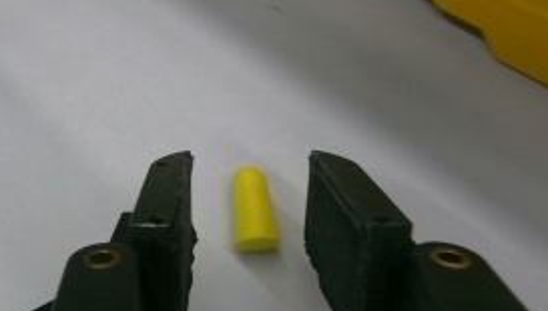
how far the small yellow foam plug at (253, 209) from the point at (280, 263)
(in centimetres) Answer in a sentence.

The segment joining the small yellow foam plug at (253, 209) and the point at (280, 263) has a length of 1.7 centimetres.

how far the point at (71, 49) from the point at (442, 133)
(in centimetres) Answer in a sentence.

The segment joining the point at (71, 49) and the point at (442, 133) has a length of 13.3 centimetres.

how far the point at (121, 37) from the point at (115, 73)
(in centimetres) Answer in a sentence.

The segment joining the point at (121, 37) and the point at (115, 73) has a length of 1.8 centimetres.

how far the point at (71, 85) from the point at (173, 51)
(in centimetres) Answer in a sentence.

The segment joining the point at (71, 85) and the point at (173, 51) has a length of 3.9 centimetres.

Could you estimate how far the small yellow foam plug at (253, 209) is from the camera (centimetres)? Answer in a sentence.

Measured from the camera, the small yellow foam plug at (253, 209) is 11.8 centimetres away.

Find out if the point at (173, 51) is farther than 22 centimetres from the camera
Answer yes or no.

no

